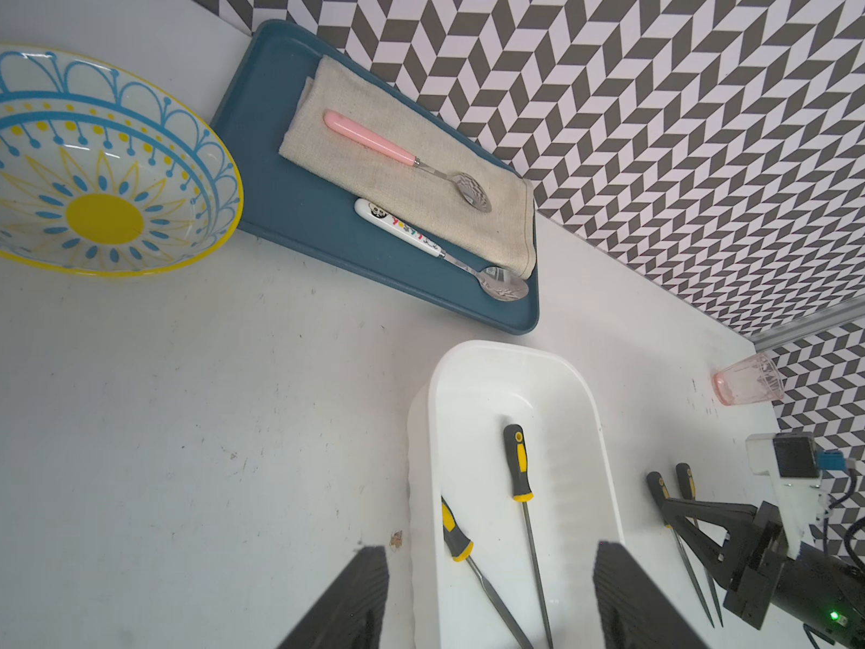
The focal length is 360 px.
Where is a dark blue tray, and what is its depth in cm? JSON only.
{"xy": [297, 210], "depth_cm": 29.9}
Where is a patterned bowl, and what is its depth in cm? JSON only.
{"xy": [81, 177], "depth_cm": 22.0}
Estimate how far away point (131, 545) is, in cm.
18.8
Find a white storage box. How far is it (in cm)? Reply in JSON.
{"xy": [495, 384], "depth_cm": 34.7}
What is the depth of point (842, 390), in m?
0.717
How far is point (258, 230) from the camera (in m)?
0.270
